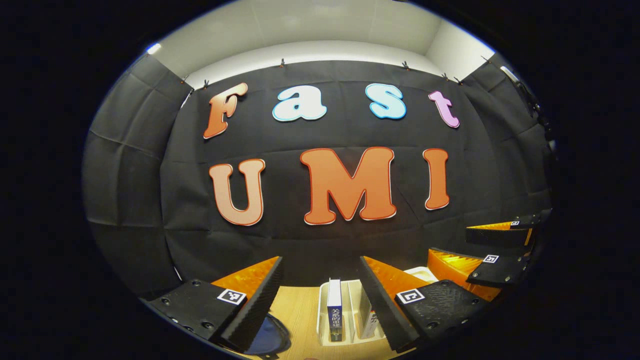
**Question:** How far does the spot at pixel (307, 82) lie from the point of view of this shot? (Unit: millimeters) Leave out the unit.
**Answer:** 631

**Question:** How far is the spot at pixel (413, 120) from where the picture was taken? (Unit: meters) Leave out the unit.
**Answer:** 0.568

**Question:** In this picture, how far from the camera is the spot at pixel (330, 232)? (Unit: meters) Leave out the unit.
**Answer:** 0.588

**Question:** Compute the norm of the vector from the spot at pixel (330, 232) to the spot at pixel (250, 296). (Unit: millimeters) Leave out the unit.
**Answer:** 547

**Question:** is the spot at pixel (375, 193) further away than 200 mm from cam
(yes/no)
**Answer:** Yes.

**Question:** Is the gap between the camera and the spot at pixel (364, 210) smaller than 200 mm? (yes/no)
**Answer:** No.

